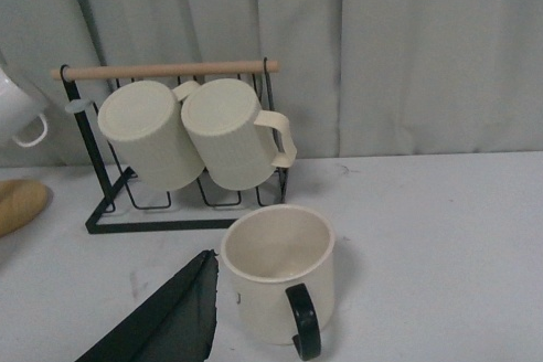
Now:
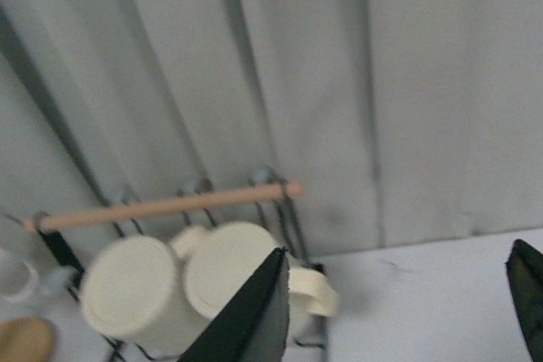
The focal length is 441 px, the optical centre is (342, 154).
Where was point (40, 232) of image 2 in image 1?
[63, 78]
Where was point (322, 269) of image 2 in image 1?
hidden
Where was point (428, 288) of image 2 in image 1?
[371, 182]
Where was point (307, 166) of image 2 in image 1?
[284, 62]
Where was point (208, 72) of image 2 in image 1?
out of view
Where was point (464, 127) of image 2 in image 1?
[409, 43]
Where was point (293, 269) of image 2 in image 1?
[265, 111]
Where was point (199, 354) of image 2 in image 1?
on the gripper
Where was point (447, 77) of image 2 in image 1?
out of view
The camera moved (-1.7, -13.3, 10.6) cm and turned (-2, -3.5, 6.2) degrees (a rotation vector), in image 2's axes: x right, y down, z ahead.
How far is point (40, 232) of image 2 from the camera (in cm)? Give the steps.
In image 1: (63, 78)
Lens distortion: small
With the camera's turn undone = (63, 78) rotated by (2, 3.5, -6.2) degrees = (91, 93)
Parallax in y = 93 - 232 = -139 px
Pixels from centre = 93 - 154 = -61 px
Depth = (focal length · move down - pixels from centre · move ahead) / parallax = (441 · (-13.3) - (-61) · 10.6) / (-139) = (-5865.3 - (-646.6)) / (-139) = -5218.7 / (-139) = 37.5 cm
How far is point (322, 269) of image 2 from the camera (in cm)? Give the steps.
In image 1: hidden, so can't triangulate
Depth ≈ 50.5 cm
